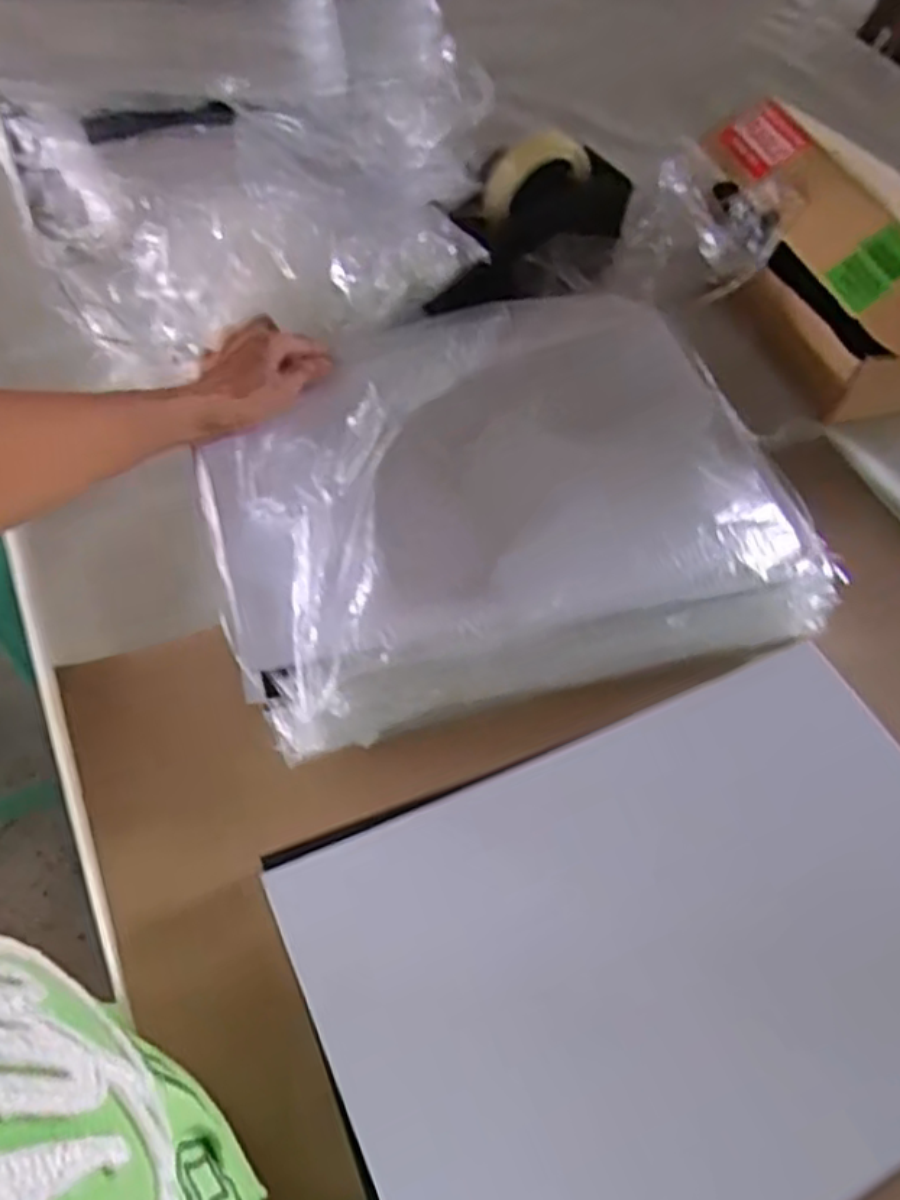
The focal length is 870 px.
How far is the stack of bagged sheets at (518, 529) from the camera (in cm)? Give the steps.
Edge pixels: (228, 643), (800, 500)
Real span ≈ 41.6 cm
Span in the image = sqrt((800 - 228)^2 + (643 - 500)^2) = 590 px
Distance = focal length * real span / span in the image = 870 * 41.6 / 590 = 61.3 cm
